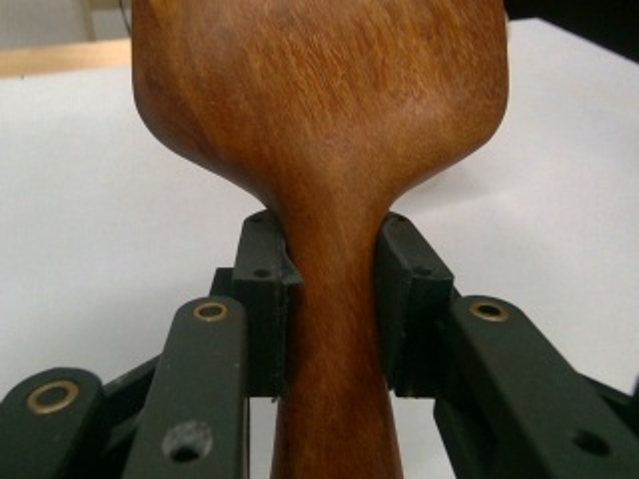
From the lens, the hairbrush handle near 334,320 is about 7.5cm away.
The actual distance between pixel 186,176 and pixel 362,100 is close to 20.6cm.
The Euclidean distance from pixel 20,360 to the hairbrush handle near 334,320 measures 15.5cm.
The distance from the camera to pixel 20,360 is 16.3cm.
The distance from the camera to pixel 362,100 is 7.3cm.
